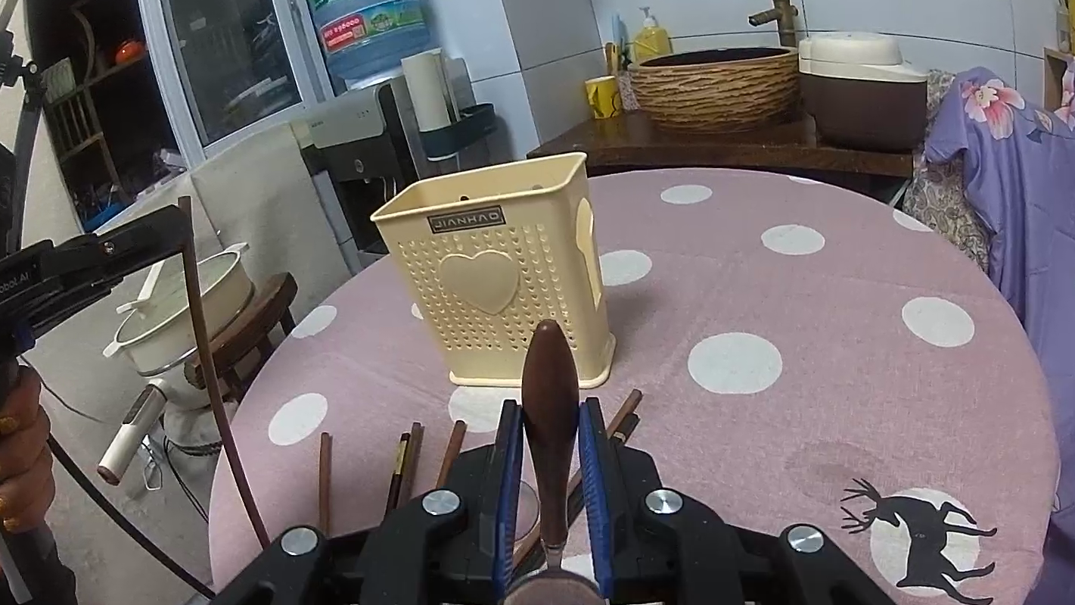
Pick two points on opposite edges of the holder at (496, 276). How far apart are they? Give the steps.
Physical size ≈ 16.9 cm
Opposite edges: (475, 169), (510, 385)
Size in pixels = √((510 - 475)² + (385 - 169)²) = 219 px
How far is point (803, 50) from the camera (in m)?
0.613
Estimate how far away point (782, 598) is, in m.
0.058
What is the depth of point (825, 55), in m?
0.561
